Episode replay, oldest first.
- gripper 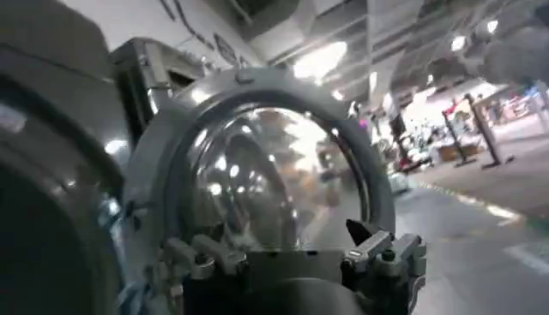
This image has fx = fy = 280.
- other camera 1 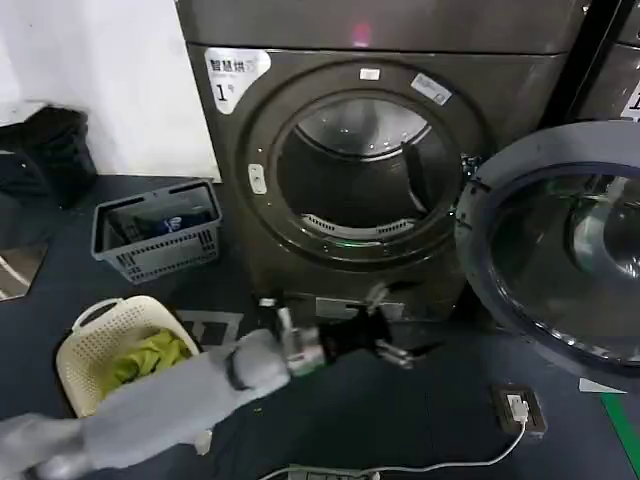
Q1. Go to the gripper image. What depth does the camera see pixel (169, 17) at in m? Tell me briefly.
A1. Depth: 2.69 m.

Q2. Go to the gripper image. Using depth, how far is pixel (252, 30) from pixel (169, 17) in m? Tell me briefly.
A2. That's roughly 2.64 m.

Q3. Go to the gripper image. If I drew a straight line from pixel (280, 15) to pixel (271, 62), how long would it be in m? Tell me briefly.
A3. About 1.46 m, straight-line.

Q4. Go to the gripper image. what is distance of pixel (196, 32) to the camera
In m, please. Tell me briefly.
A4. The depth is 3.19 m.

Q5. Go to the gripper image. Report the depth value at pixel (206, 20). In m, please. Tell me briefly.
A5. The depth is 3.62 m.

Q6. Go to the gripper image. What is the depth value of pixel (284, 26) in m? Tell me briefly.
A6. Estimated at 4.99 m.

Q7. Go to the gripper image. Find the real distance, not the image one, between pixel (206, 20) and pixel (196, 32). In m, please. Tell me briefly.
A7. Estimated: 0.55 m.

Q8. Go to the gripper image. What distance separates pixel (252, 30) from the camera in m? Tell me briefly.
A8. 5.07 m from the camera.

